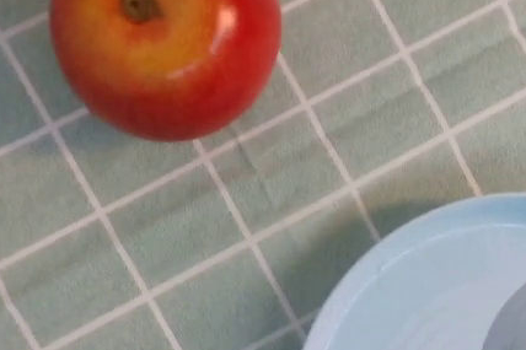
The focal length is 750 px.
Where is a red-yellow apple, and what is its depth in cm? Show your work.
Location: (164, 26)
Endpoints: (51, 34), (280, 34)
Size in pixels = 280 - 51 = 229 px
Real size: about 7.7 cm
Distance = focal length * real size / size in pixels = 750 * 7.7 / 229 = 25.2 cm
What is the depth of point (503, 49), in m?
0.315
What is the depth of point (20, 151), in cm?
29.3
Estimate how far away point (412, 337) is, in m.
0.306
